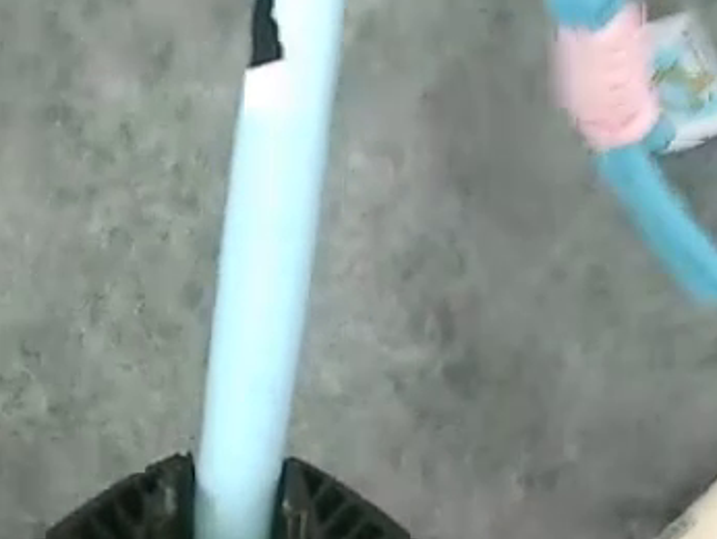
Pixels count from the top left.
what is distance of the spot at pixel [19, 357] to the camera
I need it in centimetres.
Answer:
20.7 cm
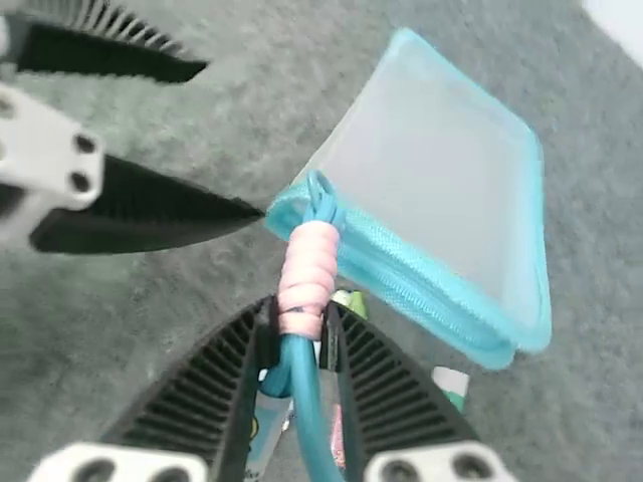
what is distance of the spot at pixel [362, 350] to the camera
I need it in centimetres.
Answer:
10.7 cm
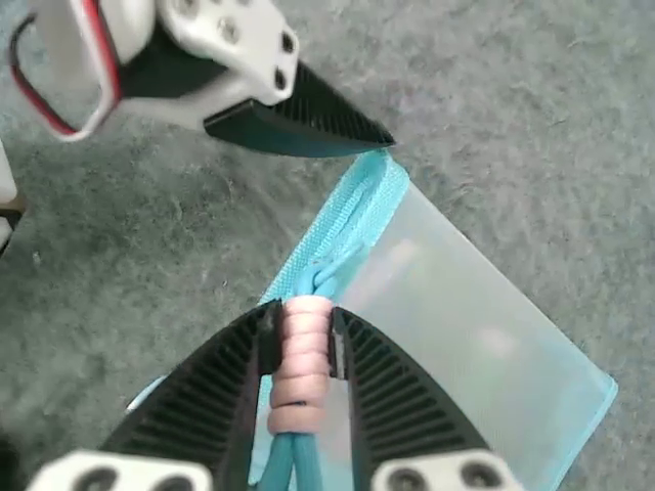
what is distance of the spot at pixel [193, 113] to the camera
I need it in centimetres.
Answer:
12.5 cm
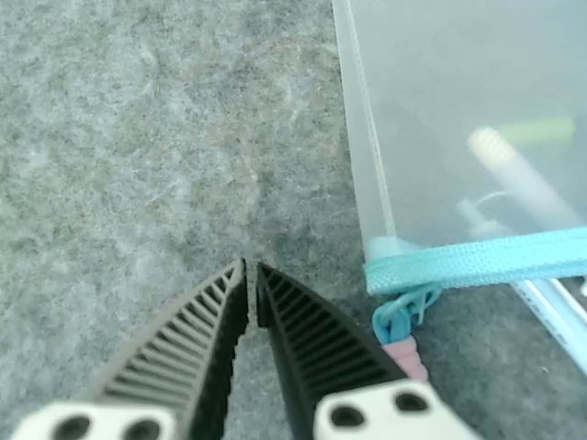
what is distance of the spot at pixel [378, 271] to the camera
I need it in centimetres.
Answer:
13.4 cm
